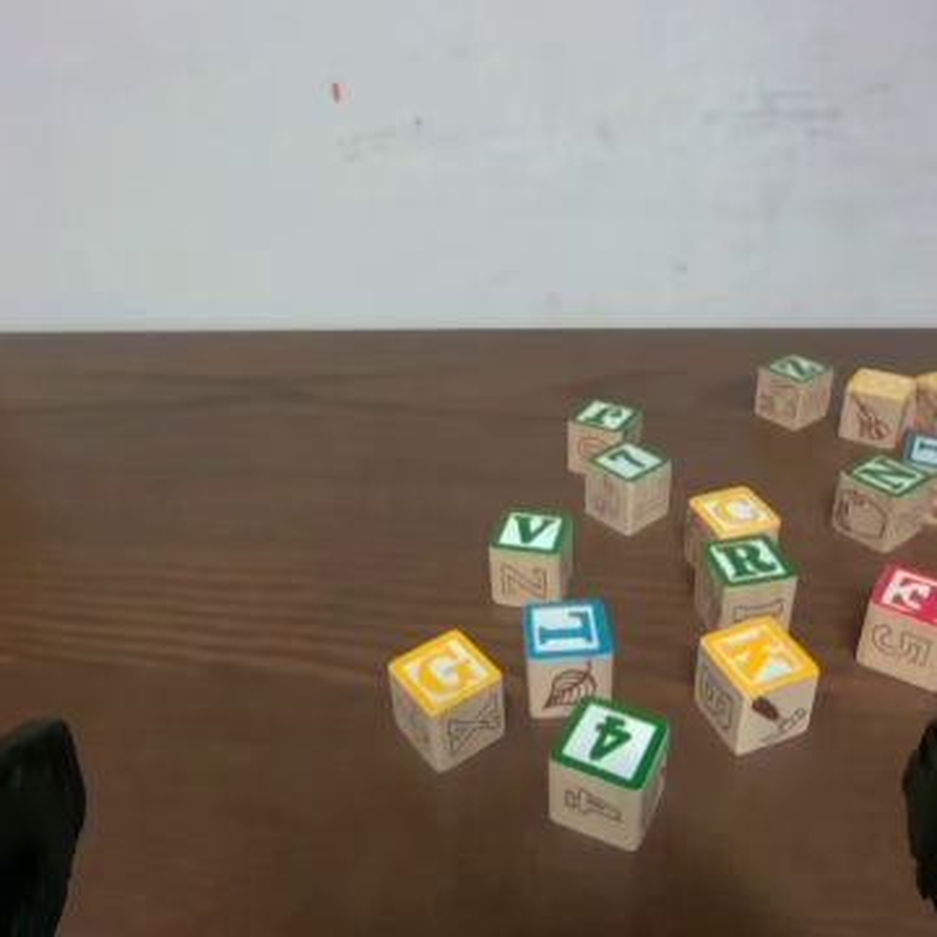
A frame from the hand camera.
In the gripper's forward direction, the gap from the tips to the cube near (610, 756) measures 12.3 cm.
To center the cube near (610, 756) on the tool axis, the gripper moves 3.8 cm right and 12.0 cm down.
